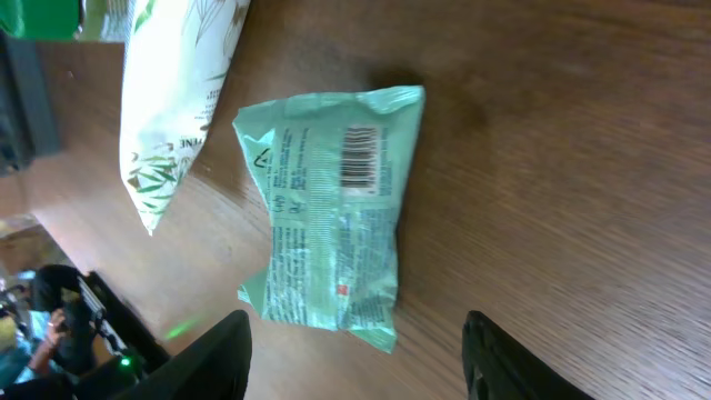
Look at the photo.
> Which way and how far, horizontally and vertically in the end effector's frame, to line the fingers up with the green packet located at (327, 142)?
0.010 metres left / 0.034 metres up
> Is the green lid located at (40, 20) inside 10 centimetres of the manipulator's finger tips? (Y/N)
N
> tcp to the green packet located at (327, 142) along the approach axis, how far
0.062 metres
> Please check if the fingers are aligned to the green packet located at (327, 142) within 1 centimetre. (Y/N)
N
